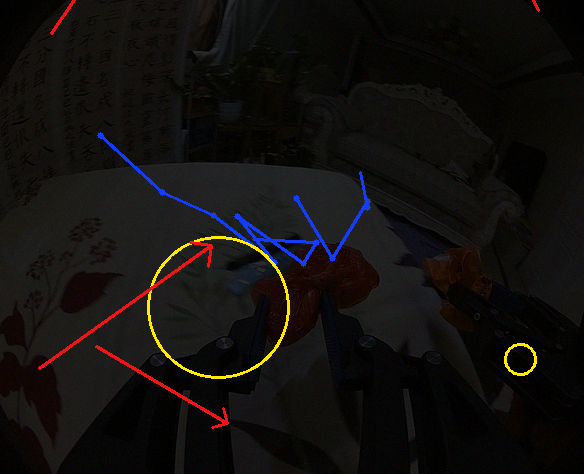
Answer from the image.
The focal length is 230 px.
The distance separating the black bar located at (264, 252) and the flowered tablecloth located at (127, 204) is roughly 22.1 centimeters.
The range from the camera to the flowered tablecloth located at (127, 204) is 25.5 centimeters.
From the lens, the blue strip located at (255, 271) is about 21.7 centimeters away.
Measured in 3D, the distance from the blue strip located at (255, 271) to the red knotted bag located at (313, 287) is 10.6 centimeters.
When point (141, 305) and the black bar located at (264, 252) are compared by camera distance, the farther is the black bar located at (264, 252).
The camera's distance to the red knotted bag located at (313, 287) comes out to 12.2 centimeters.
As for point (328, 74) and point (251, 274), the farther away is point (328, 74).
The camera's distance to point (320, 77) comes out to 282.3 centimeters.
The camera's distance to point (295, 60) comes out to 100.9 centimeters.
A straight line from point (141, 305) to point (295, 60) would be 144.7 centimeters long.
